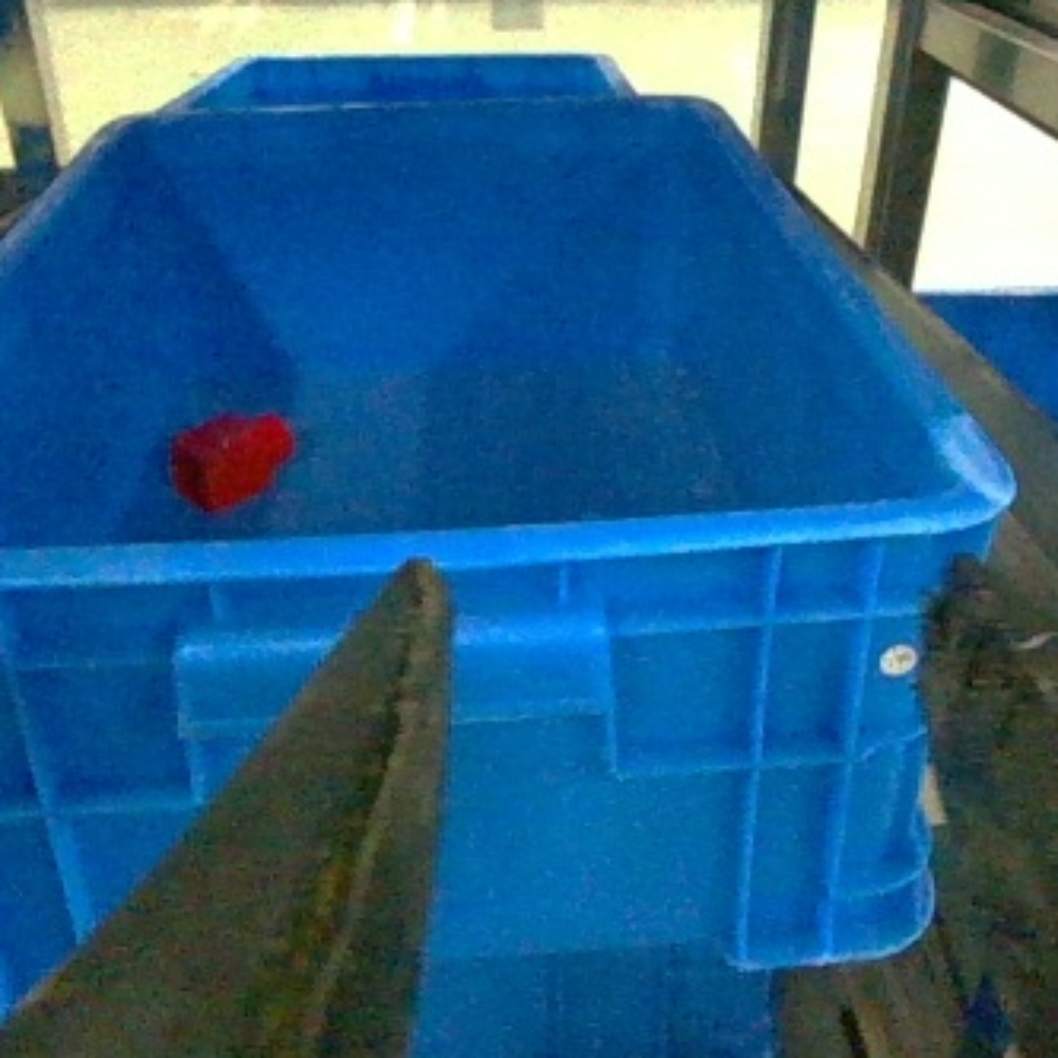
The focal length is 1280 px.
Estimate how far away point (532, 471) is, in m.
0.656
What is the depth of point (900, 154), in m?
1.097
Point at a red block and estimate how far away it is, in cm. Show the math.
Location: (233, 462)
Endpoints: (169, 463), (287, 463)
Apparent span = 287 - 169 = 118 px
Actual span: about 5.7 cm
Depth = focal length * actual span / apparent span = 1280 * 5.7 / 118 = 61.8 cm
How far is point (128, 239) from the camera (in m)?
0.631
